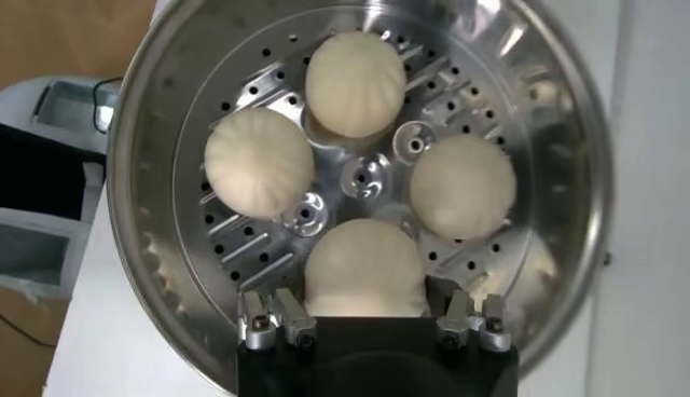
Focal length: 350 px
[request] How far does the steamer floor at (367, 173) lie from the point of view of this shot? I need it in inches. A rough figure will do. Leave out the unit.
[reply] 11
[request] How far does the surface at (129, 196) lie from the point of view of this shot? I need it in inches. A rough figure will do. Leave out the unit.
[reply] 8
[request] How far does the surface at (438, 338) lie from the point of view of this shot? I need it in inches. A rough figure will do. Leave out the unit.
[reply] 6
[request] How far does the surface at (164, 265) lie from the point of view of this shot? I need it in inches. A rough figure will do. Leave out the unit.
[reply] 9
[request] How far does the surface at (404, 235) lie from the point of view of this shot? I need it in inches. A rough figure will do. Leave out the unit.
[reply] 9
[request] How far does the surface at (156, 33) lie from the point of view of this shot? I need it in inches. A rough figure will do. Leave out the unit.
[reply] 8
